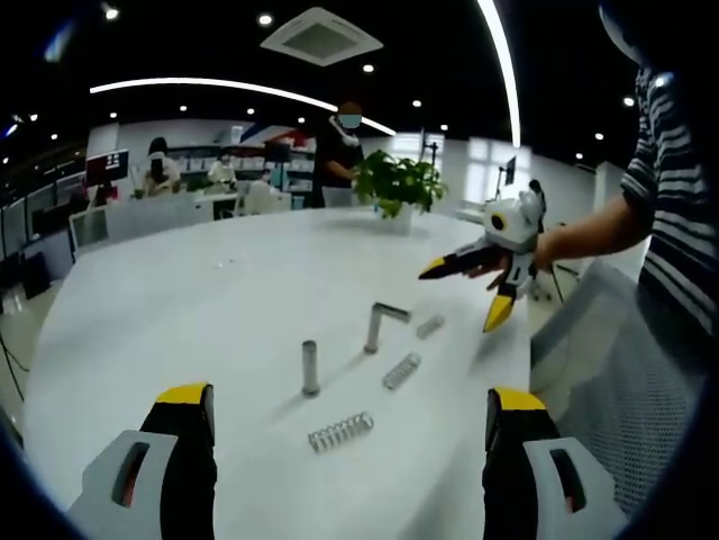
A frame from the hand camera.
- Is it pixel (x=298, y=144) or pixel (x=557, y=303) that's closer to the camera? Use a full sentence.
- Of pixel (x=557, y=303) and pixel (x=298, y=144), the one nearer the lens is pixel (x=557, y=303).
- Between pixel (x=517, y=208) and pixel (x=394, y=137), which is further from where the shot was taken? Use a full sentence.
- Seen from the camera, of pixel (x=394, y=137) and pixel (x=517, y=208) the further one is pixel (x=394, y=137).
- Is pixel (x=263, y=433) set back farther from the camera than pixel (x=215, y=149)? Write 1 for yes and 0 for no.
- 0
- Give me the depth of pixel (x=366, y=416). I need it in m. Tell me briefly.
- The picture puts pixel (x=366, y=416) at a depth of 0.18 meters.
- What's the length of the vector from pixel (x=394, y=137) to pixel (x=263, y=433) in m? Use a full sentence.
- A straight line from pixel (x=394, y=137) to pixel (x=263, y=433) would be 5.34 meters long.
